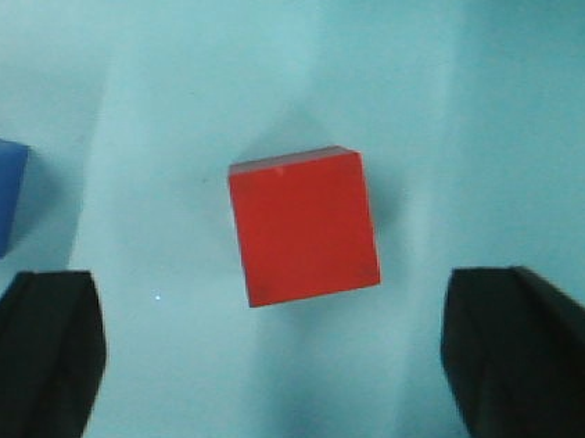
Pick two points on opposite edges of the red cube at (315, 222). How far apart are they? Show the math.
Physical size: about 3.6 cm
Edge pixels: (238, 236), (370, 213)
Apparent size = sqrt((370 - 238)^2 + (236 - 213)^2) = 134 px
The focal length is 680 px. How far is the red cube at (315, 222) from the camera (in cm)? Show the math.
Depth = focal length * physical size / apparent size = 680 * 3.6 / 134 = 18.3 cm
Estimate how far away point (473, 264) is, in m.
0.217
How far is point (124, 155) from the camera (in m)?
0.212
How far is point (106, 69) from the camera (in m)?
0.212
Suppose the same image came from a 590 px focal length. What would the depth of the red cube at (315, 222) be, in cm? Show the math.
Depth = focal length * physical size / apparent size = 590 * 3.6 / 134 = 15.9 cm
